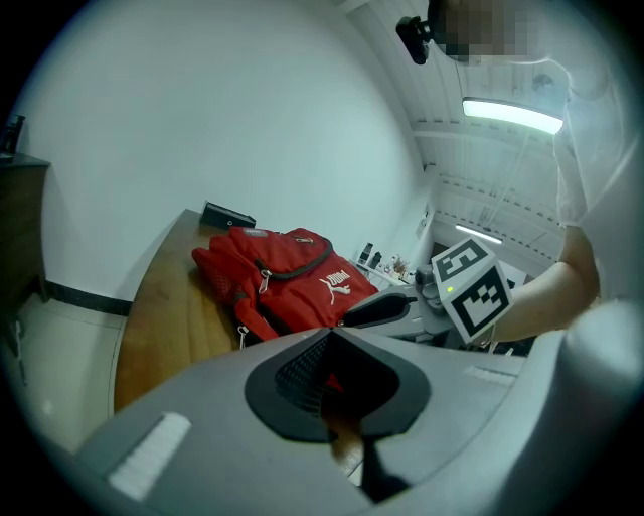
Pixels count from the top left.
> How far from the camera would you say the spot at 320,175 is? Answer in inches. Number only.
42.3
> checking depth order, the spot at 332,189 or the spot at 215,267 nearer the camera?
spot at 215,267
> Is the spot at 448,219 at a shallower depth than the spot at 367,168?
No
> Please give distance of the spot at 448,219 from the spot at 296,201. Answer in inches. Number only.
183.1
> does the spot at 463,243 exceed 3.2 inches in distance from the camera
Yes
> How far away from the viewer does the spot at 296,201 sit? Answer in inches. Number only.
40.9
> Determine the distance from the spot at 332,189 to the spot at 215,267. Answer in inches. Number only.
45.9
